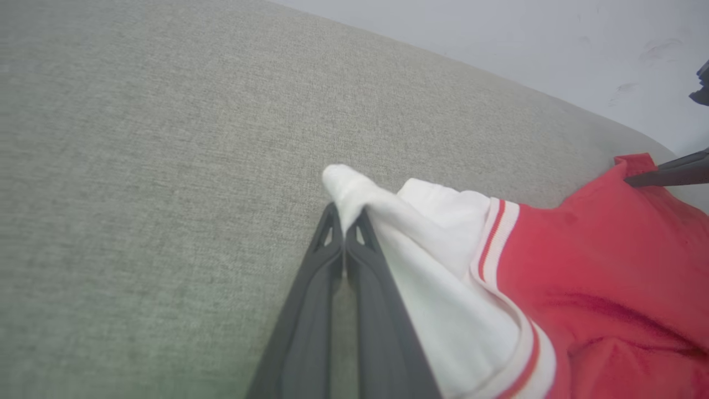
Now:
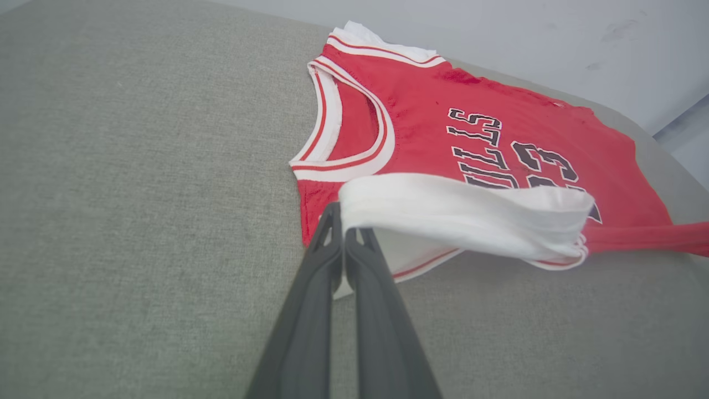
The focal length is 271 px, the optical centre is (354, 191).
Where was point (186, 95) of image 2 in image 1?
[101, 89]
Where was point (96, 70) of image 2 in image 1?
out of view
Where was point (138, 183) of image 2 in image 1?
out of view
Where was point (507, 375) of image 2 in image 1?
out of view
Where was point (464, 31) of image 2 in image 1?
[486, 39]
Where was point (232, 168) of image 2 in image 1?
[137, 215]
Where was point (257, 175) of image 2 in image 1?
[178, 228]
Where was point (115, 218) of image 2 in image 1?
out of view
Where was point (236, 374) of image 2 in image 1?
out of view
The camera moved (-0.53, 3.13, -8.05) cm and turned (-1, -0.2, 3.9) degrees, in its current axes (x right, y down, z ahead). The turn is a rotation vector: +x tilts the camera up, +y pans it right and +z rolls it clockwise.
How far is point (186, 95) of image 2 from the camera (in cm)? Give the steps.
Same point in image 1: (101, 89)
Lens distortion: too large to triangulate
Depth by eye ≈ 22.9 cm
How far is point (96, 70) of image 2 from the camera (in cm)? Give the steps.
Same point in image 1: out of view, so can't triangulate
Depth by eye ≈ 22.6 cm
